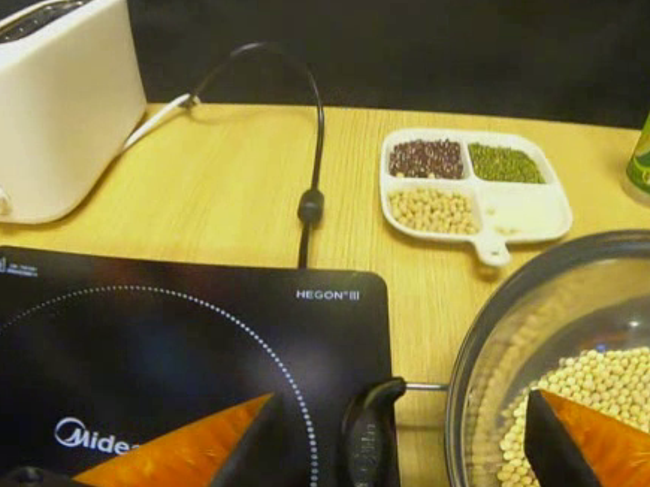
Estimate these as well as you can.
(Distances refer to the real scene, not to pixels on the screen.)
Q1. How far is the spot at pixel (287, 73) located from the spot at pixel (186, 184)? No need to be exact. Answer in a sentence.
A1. The Euclidean distance from the spot at pixel (287, 73) to the spot at pixel (186, 184) measures 0.23 m.

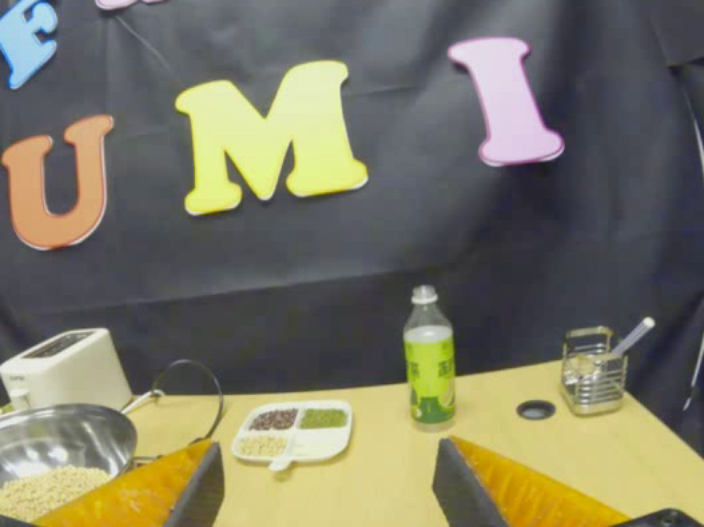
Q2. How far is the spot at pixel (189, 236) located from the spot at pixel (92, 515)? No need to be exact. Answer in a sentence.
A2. The Euclidean distance from the spot at pixel (189, 236) to the spot at pixel (92, 515) measures 0.77 m.

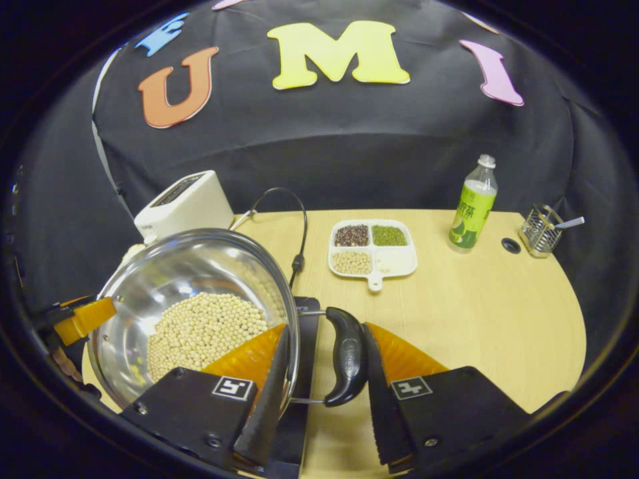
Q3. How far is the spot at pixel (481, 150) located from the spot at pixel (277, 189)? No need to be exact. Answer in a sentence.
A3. The Euclidean distance from the spot at pixel (481, 150) to the spot at pixel (277, 189) measures 0.63 m.

